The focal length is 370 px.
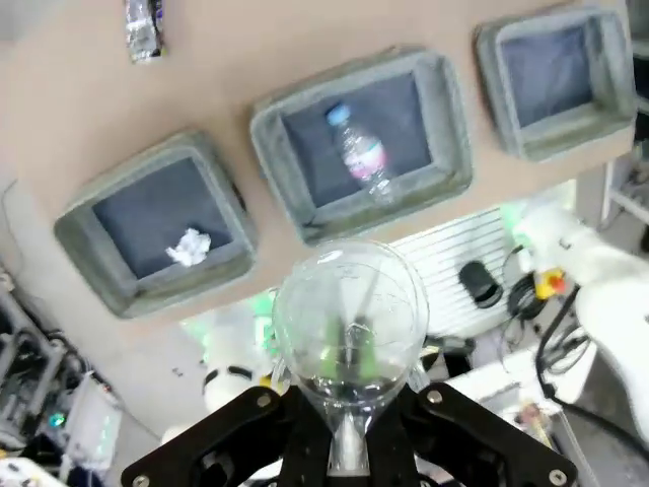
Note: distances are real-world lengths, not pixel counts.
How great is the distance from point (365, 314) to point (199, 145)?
16.35 inches

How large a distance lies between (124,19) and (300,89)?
28.7 centimetres

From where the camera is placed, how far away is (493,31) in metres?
0.42

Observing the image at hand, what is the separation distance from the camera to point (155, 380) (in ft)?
6.60

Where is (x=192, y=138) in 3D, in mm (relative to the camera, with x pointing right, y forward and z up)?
(-182, 452, 147)

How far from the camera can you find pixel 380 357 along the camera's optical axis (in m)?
0.10

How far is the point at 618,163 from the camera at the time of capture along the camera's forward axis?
1.68 m

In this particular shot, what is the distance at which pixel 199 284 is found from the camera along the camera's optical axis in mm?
575

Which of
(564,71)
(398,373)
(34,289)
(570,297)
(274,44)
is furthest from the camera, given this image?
(34,289)

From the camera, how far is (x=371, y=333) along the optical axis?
0.349 ft

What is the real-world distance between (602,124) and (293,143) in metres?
0.56

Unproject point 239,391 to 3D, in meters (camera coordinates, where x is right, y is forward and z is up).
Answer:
(-0.175, 0.671, -0.279)

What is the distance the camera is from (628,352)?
0.48 metres

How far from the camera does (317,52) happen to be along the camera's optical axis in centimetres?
46.6

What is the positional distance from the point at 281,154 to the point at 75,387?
2.27m

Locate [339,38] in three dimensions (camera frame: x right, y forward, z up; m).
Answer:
(0.015, 0.459, 0.297)

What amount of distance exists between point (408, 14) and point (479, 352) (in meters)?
0.92

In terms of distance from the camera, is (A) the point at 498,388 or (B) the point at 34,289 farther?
(B) the point at 34,289

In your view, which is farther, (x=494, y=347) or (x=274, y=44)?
(x=494, y=347)

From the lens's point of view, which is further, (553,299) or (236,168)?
(553,299)

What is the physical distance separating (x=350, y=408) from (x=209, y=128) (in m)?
0.49

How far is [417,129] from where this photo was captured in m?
0.54

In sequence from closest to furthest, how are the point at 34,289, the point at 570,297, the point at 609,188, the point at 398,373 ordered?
1. the point at 398,373
2. the point at 570,297
3. the point at 34,289
4. the point at 609,188
